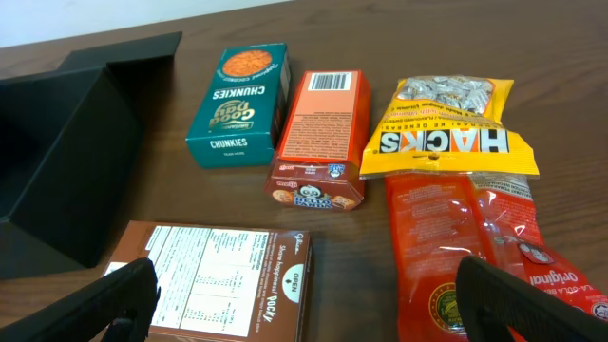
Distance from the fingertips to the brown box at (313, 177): 0.142 metres.
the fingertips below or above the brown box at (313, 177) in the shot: Below.
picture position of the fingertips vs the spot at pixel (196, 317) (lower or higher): Higher.
